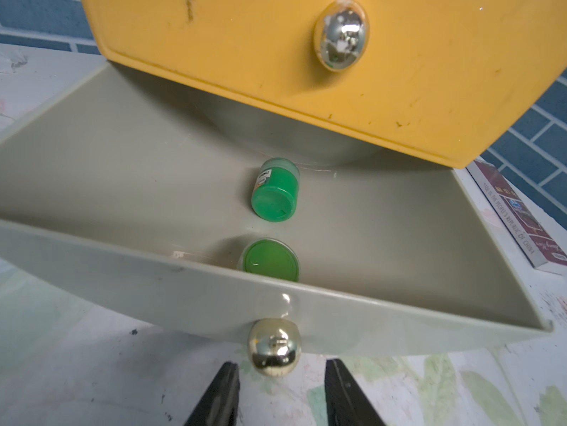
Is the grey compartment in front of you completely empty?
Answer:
No
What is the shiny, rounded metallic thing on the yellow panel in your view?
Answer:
Knob
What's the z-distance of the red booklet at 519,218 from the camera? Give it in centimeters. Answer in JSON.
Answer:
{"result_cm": 33.2}
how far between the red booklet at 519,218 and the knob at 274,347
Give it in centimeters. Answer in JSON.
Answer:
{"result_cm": 41.5}
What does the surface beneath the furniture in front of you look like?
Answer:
White with pale green leaf patterns
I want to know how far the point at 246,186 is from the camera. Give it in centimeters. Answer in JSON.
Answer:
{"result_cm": 19.5}
